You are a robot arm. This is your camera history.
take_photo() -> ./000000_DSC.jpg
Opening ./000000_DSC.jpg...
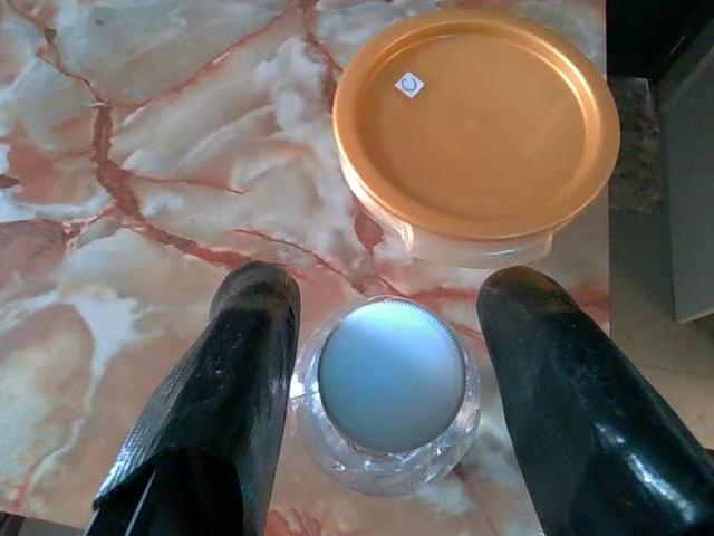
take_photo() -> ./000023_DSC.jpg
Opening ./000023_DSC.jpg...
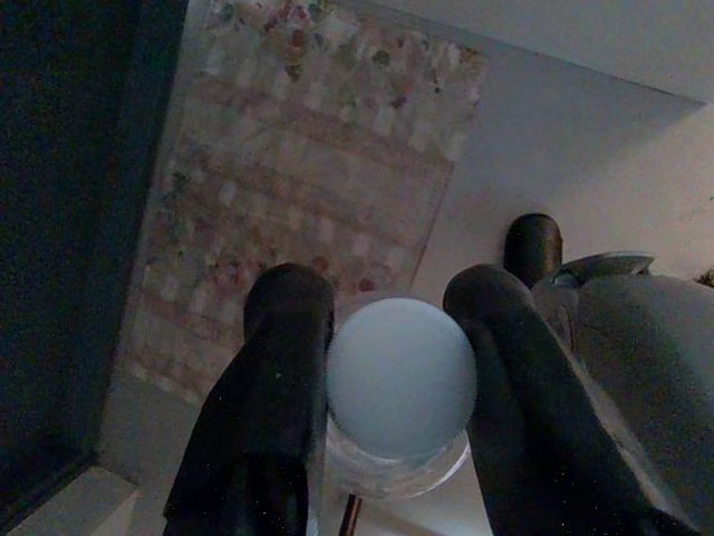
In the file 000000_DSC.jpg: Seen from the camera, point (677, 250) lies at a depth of 39.6 inches.
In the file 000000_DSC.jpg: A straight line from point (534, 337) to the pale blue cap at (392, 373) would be 1.0 inches long.
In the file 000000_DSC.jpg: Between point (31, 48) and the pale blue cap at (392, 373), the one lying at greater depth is point (31, 48).
